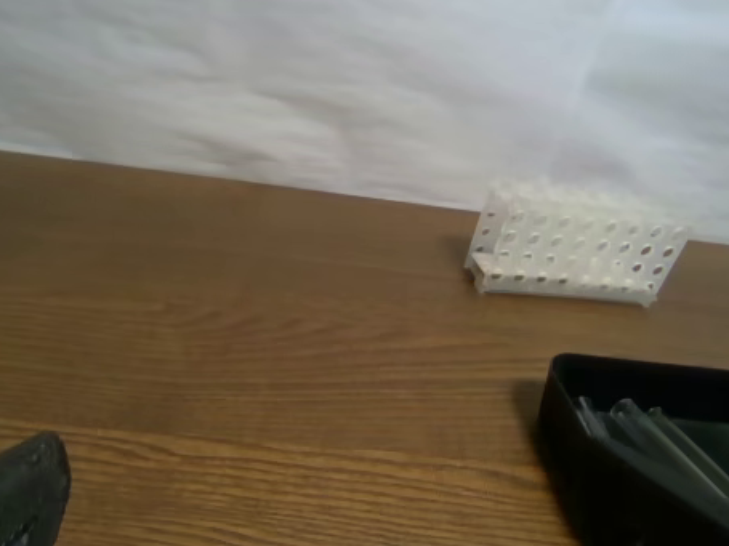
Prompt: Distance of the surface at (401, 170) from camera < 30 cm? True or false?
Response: false

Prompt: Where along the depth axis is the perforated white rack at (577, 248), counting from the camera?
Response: I'd estimate 48.4 cm.

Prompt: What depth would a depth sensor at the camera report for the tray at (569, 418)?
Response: I'd say 31.9 cm.

